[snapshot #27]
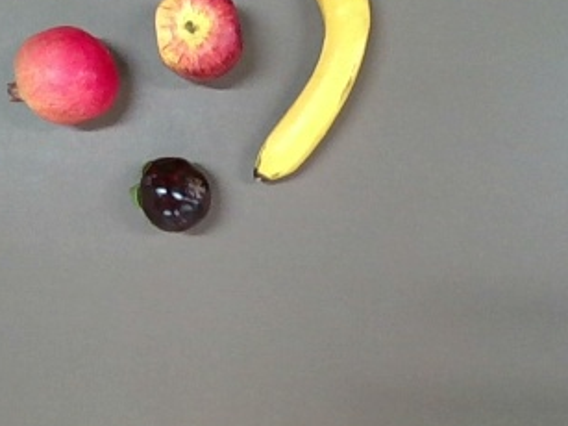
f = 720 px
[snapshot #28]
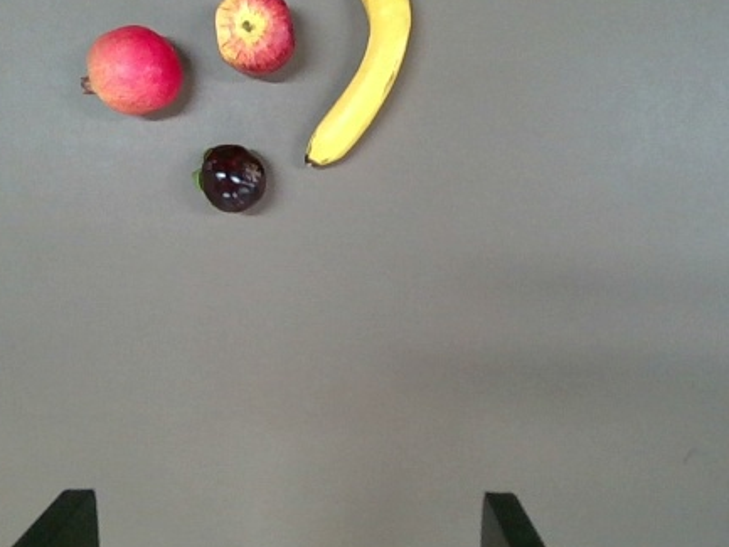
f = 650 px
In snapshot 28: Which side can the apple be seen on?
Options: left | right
left
